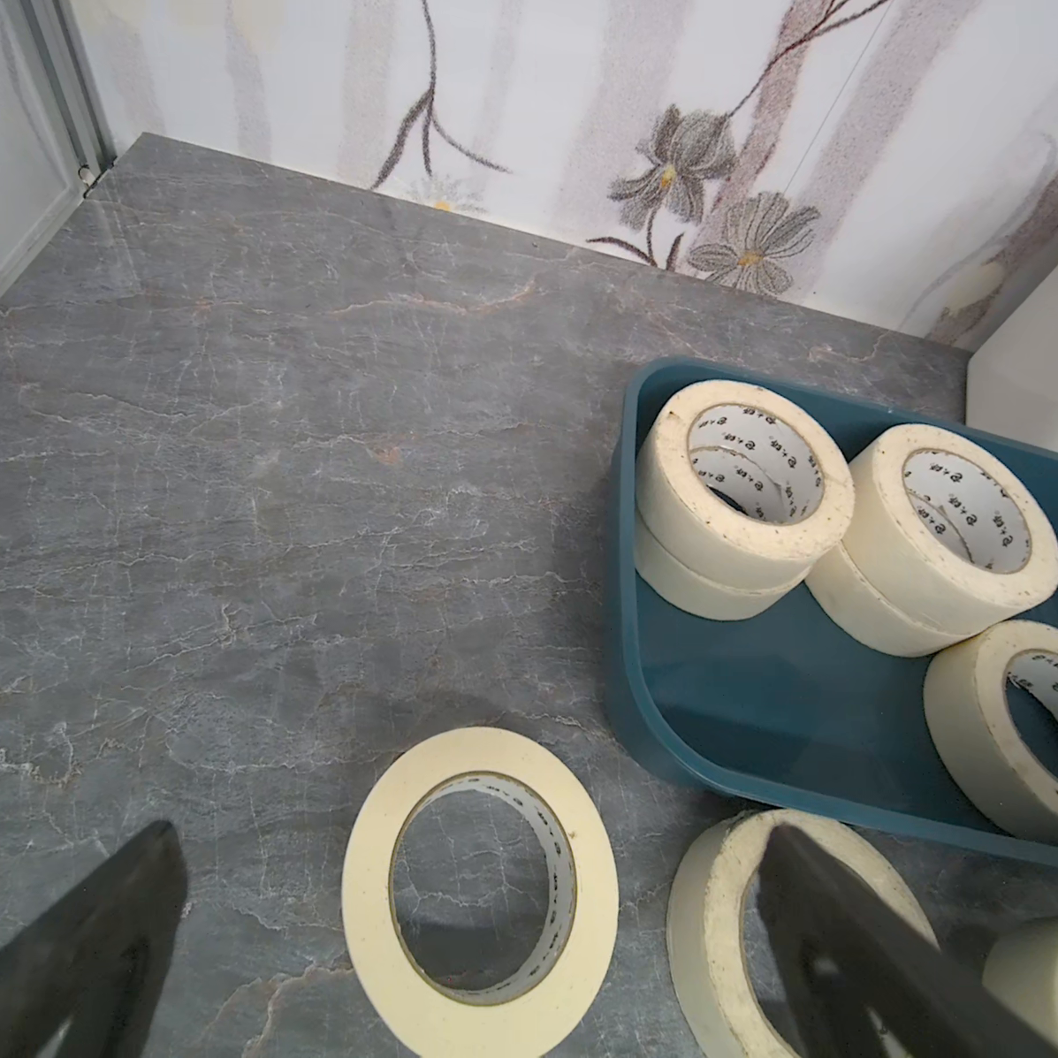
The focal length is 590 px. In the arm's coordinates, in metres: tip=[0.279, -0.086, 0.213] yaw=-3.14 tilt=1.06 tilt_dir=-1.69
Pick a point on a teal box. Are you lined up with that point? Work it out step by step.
Teal box: pixel (796, 724)
Where the gripper would land if it went straight down: (380, 901)
Gap right in the image ≈ 0.233 m
Gap up in the image ≈ 0.084 m
Image right, in the arm's axes = (cos(yaw), sin(yaw)) = (cos(-3.14), sin(-3.14)) = (-1.000, -0.002)
Image up, in the arm's axes = (-sin(yaw), cos(yaw)) = (0.002, -1.000)
Move = gap right * image right + gap up * image up = 0.233 * (-1.000, -0.002) + 0.084 * (0.002, -1.000) = (-0.233, -0.084) m
Goal = tip + move = (0.279, -0.086) + (-0.233, -0.084) = (0.046, -0.170) m
Distance to move = sqrt((-0.233)^2 + (-0.084)^2) = 0.248 m
Lined up (within 0.02 m)? 0.248 >= 0.02, so no
